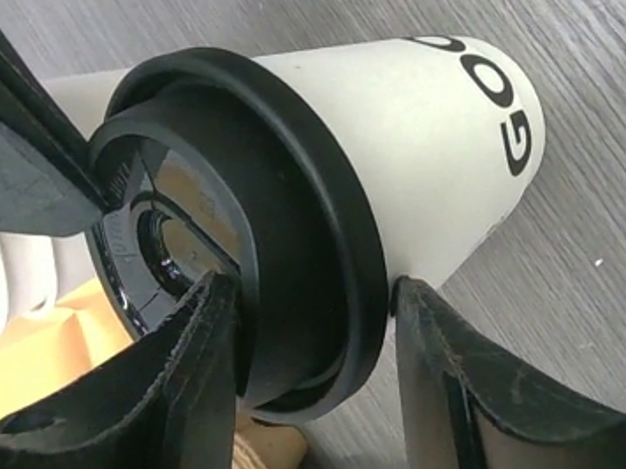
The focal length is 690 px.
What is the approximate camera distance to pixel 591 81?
0.195 metres

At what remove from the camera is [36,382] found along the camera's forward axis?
1.193 ft

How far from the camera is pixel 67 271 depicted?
23.6cm

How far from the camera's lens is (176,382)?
9.0cm

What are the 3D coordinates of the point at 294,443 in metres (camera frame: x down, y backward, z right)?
(0.108, -0.362, -0.009)

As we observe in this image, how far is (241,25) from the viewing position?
0.924 ft

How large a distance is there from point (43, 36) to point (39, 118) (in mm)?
267

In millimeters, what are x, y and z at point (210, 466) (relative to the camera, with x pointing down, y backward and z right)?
(33, -102, -15)

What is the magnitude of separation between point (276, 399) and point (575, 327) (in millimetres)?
123

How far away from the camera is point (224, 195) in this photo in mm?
127

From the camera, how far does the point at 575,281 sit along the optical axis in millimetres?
224

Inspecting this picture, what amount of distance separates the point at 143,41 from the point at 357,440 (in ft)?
0.715

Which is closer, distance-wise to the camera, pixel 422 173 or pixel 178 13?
pixel 422 173

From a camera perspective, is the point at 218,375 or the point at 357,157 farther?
the point at 357,157

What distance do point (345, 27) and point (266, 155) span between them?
0.132 m

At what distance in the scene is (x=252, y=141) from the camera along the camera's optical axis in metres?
0.132

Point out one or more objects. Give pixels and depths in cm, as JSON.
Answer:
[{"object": "cup", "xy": [389, 158], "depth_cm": 14.8}]

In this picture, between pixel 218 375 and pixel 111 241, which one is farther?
pixel 111 241
